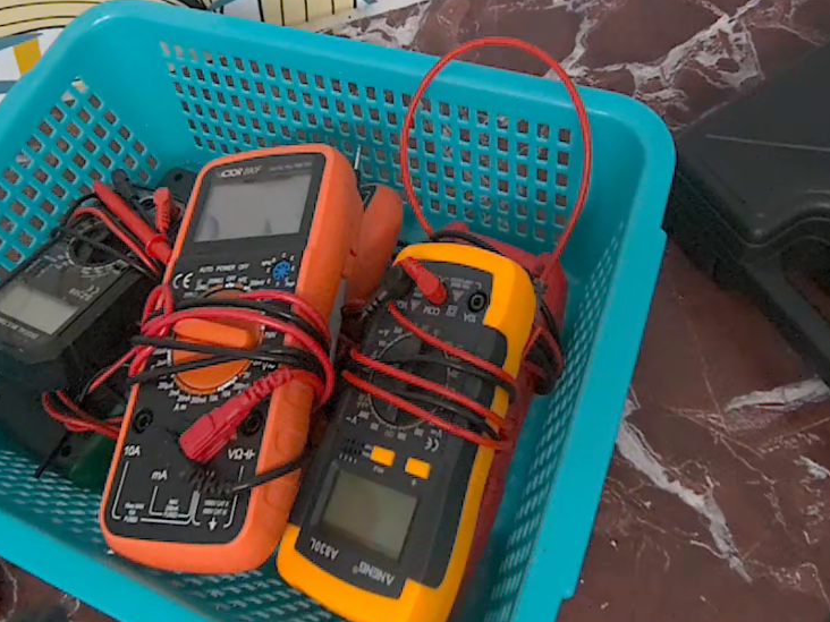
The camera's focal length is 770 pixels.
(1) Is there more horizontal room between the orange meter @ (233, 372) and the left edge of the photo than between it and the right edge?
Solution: No
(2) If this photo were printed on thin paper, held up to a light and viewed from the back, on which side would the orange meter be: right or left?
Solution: Right
